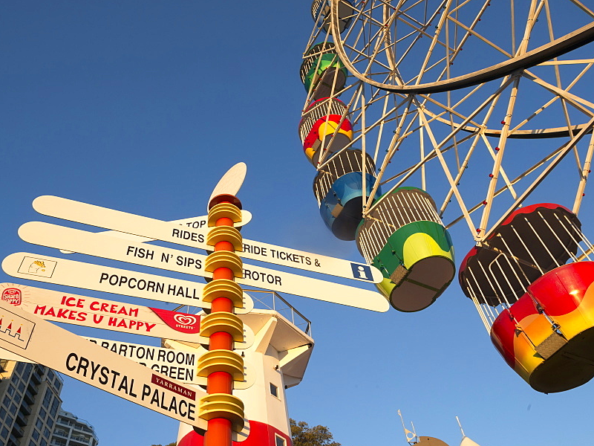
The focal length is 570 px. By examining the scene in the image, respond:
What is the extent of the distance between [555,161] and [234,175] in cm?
791

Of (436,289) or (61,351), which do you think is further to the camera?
(436,289)

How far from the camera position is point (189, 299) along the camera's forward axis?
255 inches

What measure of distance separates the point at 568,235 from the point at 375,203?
618 centimetres

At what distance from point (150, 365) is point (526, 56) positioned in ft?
29.8

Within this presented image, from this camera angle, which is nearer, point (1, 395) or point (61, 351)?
point (61, 351)

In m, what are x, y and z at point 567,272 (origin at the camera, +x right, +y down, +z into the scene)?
(5.77, 1.05, 11.96)

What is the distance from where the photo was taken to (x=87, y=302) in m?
6.14

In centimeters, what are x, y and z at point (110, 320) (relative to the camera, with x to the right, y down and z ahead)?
(-196, 102, 605)

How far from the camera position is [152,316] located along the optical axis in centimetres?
630

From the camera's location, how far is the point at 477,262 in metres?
14.8

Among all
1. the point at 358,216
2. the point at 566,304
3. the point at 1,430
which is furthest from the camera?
the point at 1,430

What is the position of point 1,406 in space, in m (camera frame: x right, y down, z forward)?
(-38.84, 24.15, 75.93)

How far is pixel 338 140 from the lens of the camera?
26.7 meters

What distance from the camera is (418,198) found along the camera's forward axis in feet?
58.7

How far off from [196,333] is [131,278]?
1023 millimetres

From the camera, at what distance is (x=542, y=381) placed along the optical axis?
40.1 feet

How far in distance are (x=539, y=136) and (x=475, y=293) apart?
8195 millimetres

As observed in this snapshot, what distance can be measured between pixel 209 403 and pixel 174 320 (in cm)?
133

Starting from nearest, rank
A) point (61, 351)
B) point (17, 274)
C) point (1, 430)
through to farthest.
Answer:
point (61, 351) < point (17, 274) < point (1, 430)

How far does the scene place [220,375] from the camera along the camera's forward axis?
18.1ft

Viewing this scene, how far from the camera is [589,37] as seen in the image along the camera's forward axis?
374 inches

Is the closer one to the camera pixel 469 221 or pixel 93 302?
pixel 93 302
